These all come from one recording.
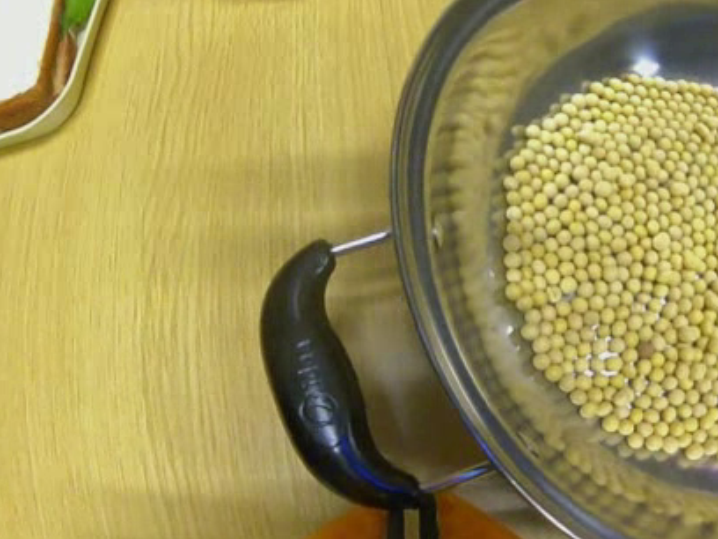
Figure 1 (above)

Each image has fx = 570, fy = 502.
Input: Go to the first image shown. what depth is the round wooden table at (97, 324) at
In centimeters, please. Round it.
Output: Around 22 centimeters.
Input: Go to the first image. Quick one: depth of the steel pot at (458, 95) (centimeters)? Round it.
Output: Around 16 centimeters.
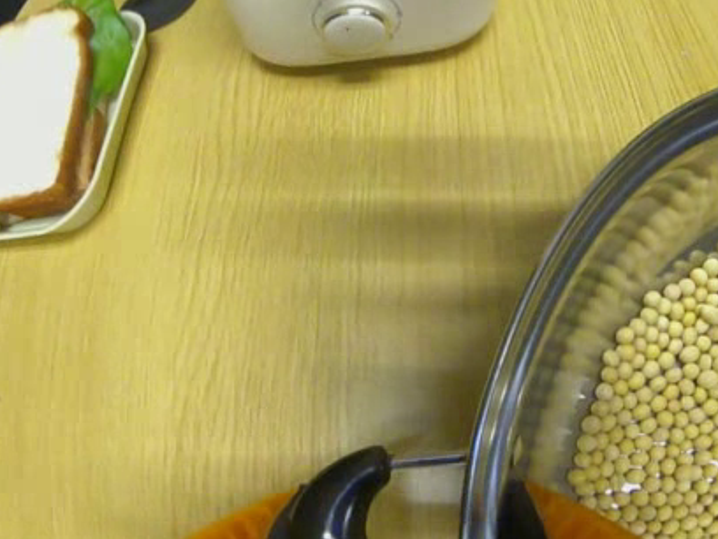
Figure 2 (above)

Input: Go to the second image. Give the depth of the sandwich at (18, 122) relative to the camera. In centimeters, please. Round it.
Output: Around 23 centimeters.
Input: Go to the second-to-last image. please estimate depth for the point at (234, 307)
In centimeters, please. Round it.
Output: Around 22 centimeters.
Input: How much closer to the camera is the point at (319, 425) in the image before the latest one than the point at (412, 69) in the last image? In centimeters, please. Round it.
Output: 11 centimeters.
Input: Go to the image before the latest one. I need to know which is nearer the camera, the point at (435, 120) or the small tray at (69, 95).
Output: The point at (435, 120).
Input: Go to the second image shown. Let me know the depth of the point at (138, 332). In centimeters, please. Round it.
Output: Around 22 centimeters.
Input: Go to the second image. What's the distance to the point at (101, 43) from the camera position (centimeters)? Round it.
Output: Around 25 centimeters.
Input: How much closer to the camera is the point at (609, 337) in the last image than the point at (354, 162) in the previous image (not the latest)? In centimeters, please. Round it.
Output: 5 centimeters.
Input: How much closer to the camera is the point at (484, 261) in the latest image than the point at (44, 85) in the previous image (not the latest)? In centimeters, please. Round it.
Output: 3 centimeters.
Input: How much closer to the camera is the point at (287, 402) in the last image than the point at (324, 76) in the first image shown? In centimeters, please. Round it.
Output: 5 centimeters.
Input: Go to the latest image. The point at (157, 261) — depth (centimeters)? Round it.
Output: Around 23 centimeters.
